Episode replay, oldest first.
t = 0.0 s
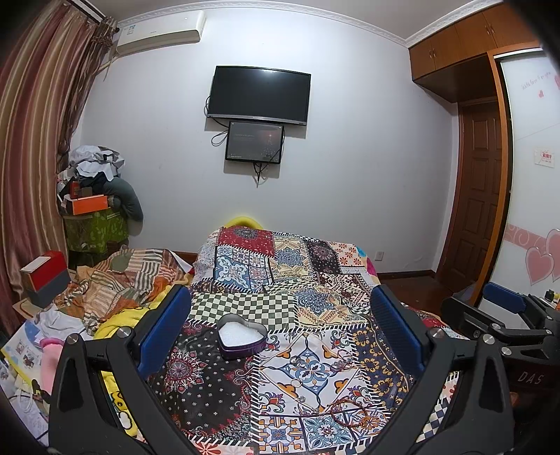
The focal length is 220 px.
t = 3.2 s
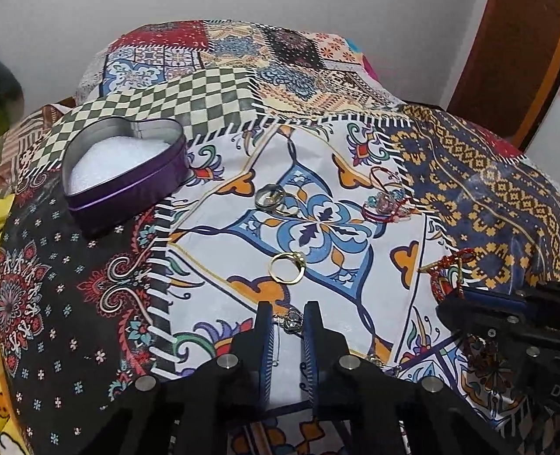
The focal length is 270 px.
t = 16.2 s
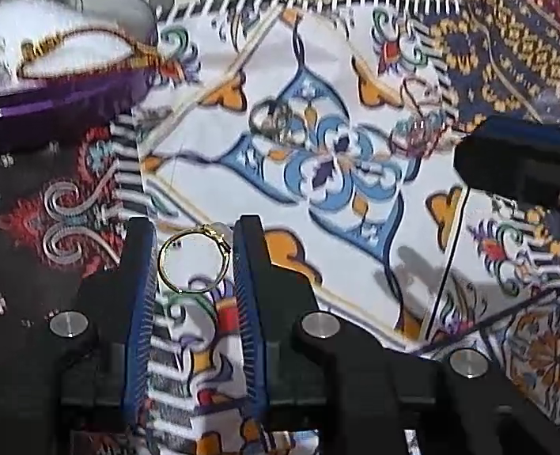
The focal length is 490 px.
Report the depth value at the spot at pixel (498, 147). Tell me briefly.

Roughly 0.4 ft.

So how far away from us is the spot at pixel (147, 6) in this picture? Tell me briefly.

About 0.7 ft from the camera.

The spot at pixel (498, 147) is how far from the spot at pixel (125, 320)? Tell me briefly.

0.4 ft

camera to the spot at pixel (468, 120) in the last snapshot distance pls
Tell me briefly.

Somewhere near 1.0 ft.

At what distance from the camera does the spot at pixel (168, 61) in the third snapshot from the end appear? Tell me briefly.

Somewhere near 4.0 ft.

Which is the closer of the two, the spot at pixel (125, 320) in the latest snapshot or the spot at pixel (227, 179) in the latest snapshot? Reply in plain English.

The spot at pixel (125, 320) in the latest snapshot, it seems.

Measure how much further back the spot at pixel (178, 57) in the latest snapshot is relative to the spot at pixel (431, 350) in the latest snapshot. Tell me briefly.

I'd say 0.2 ft.

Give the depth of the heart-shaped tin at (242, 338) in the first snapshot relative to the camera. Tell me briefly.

About 1.2 ft from the camera.

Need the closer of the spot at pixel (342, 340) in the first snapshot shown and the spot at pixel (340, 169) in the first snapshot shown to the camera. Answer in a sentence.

I'd say the spot at pixel (342, 340) in the first snapshot shown.

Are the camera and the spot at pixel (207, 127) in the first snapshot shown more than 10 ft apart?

no

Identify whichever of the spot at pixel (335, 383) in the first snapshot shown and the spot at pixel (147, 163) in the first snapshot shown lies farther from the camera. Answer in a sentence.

The farther one is the spot at pixel (147, 163) in the first snapshot shown.

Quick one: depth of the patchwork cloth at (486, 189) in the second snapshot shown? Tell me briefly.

0.7 ft.

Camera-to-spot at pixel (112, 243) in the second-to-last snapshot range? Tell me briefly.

Depth: 0.5 ft.

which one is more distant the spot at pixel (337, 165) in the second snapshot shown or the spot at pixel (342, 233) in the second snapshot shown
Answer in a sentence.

I think the spot at pixel (337, 165) in the second snapshot shown.

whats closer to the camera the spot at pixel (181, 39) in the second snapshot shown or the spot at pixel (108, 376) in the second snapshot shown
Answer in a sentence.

The spot at pixel (108, 376) in the second snapshot shown is closer to the camera.

